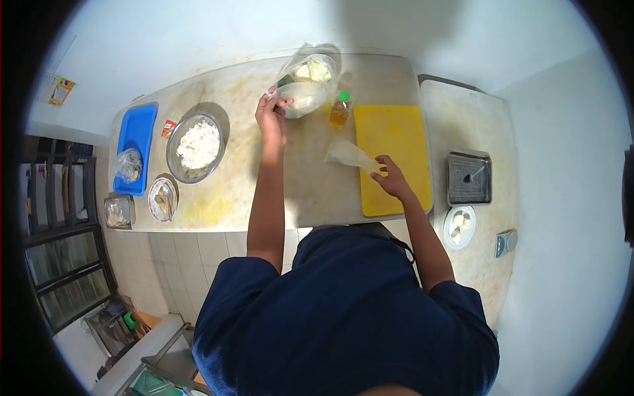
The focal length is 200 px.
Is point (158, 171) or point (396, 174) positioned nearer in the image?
point (396, 174)

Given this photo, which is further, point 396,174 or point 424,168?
point 424,168

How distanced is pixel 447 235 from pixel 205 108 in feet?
3.979

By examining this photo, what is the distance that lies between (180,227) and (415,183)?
1043 mm

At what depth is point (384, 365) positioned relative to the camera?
14.9cm

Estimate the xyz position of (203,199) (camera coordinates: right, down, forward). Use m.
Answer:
(-0.526, 0.010, 0.736)

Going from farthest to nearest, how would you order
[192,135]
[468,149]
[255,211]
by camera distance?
[468,149] → [192,135] → [255,211]

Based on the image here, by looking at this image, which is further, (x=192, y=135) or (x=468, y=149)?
(x=468, y=149)

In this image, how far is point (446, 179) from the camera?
30.87 inches

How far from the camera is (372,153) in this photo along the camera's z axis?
765mm

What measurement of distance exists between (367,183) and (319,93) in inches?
14.61

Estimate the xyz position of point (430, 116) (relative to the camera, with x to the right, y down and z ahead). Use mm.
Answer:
(454, -363, 773)

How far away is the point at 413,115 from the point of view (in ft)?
2.507

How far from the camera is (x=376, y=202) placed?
775 millimetres

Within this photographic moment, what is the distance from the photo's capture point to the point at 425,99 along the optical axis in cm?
77.0

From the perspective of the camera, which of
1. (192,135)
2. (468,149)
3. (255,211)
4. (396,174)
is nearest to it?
(255,211)

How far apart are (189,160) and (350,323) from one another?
2.771 ft

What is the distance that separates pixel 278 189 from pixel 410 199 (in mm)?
343

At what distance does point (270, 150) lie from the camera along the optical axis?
1.426 ft

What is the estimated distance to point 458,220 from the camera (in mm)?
786

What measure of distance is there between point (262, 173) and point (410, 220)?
1.281 feet

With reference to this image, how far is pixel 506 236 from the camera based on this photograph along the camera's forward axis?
2.692ft

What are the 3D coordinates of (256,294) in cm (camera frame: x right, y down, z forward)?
(-10.4, 13.9, 25.5)
